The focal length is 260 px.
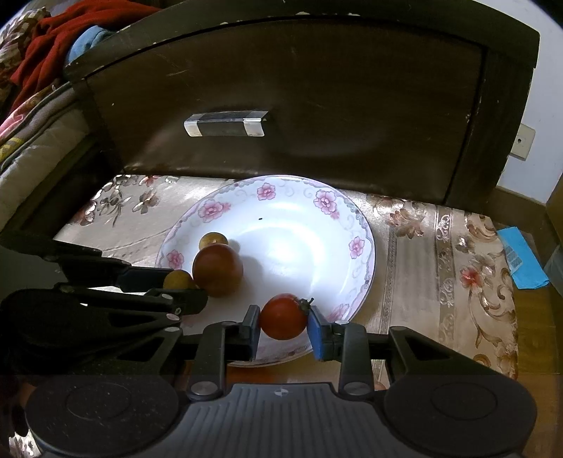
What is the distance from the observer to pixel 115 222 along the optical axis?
300 millimetres

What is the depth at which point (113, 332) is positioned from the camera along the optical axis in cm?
8.0

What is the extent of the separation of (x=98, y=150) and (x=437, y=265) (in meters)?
0.520

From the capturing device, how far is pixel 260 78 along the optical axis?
195mm

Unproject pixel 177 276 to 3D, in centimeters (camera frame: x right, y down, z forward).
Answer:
(-7.8, 2.0, 18.1)

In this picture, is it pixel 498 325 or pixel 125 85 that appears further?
pixel 125 85

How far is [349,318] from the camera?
0.154 m

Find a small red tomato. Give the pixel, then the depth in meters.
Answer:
[283, 317], 0.131 meters

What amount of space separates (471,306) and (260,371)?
0.576 ft

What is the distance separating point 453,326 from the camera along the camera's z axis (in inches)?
6.59

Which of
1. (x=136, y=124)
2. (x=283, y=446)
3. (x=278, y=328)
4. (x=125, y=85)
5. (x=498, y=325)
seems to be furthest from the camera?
(x=136, y=124)

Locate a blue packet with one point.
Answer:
(522,257)

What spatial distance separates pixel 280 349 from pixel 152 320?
85mm

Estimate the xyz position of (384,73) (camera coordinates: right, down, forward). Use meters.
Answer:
(0.078, -0.136, 0.158)

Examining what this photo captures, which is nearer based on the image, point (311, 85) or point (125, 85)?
point (311, 85)

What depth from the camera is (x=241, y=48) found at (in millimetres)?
174

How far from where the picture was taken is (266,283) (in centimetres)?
21.5

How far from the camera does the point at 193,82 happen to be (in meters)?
0.212

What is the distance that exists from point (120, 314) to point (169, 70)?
24.4cm
